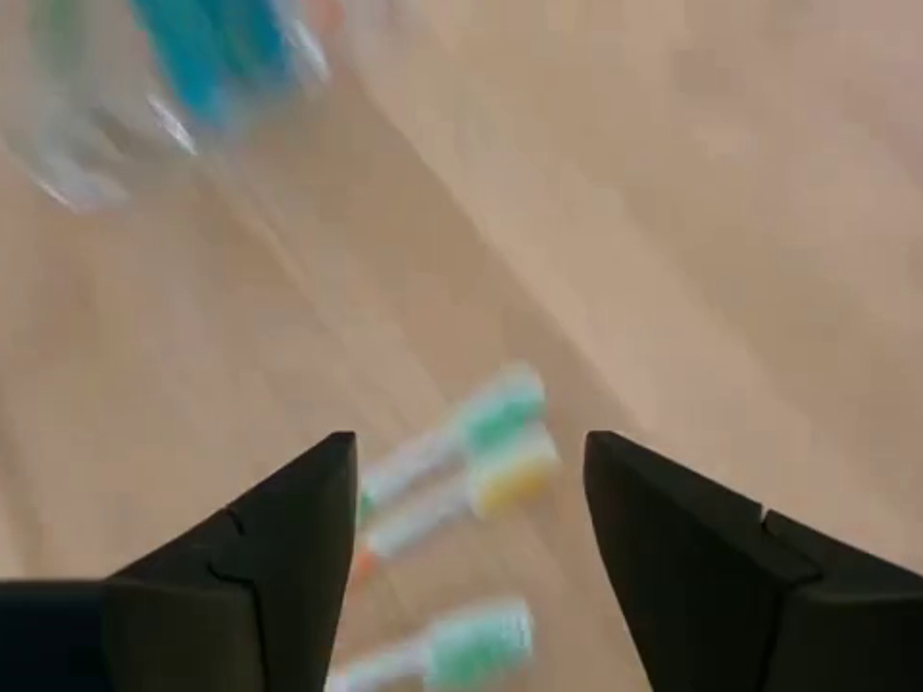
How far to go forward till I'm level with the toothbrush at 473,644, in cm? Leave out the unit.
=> 4.0
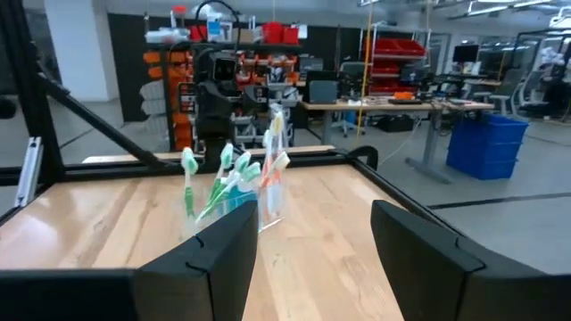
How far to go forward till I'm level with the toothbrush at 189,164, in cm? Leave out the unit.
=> 20.6
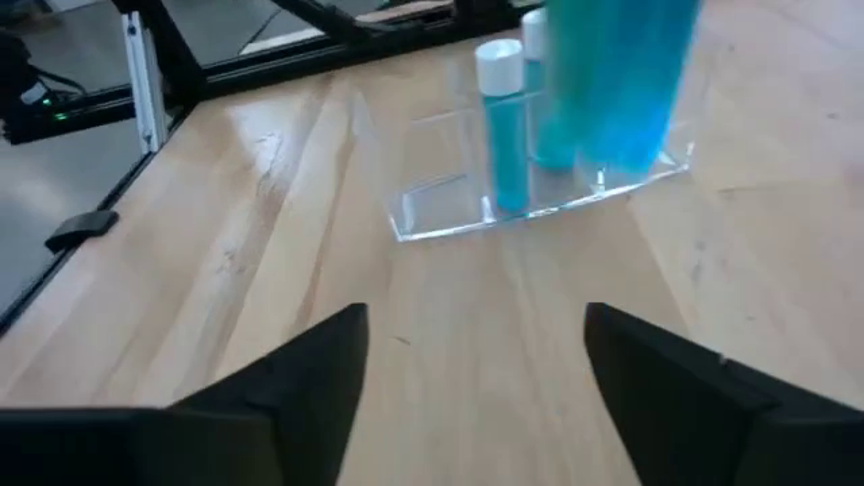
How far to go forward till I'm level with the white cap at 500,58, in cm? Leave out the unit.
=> 12.4
